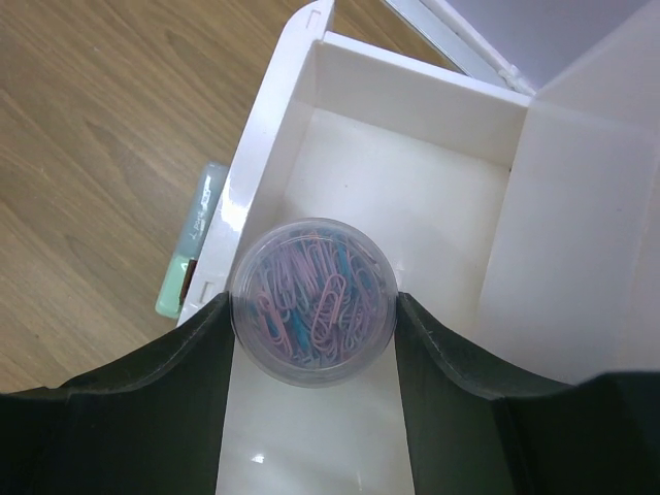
1. Tell me how far into the scene the spot at (x=252, y=208) sits, measured from the camera. Report lengths in cm. Tell me briefly.
About 17.0 centimetres from the camera.
2. What is the distance between the camera and the spot at (x=194, y=213)? Report lengths in cm. Tell me briefly.
Around 29.8 centimetres.
3. distance camera the spot at (x=387, y=45)
Report lengths in cm. Tell me briefly.
Somewhere near 33.4 centimetres.
4. Need to know the nearer one: the spot at (x=75, y=94) or the spot at (x=409, y=70). Answer in a sentence.
That would be the spot at (x=409, y=70).
